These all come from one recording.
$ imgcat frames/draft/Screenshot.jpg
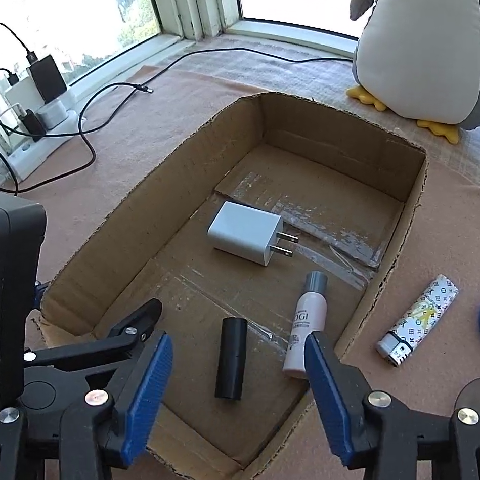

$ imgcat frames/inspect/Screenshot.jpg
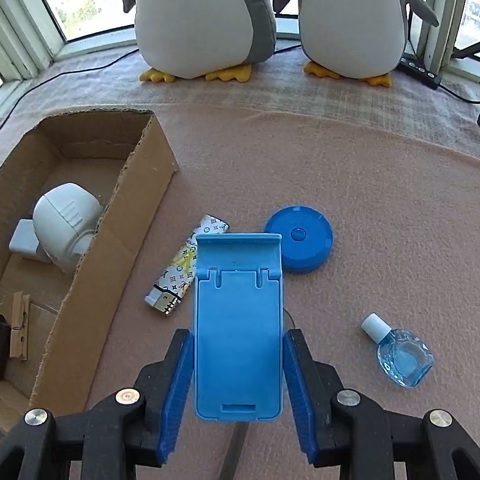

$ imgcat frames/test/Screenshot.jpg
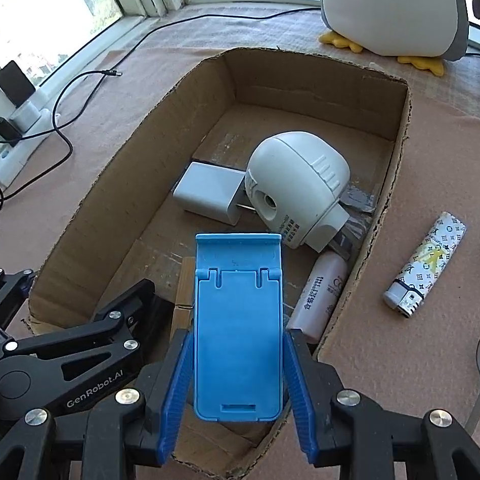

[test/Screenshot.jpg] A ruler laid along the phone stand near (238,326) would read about 7.8 cm.
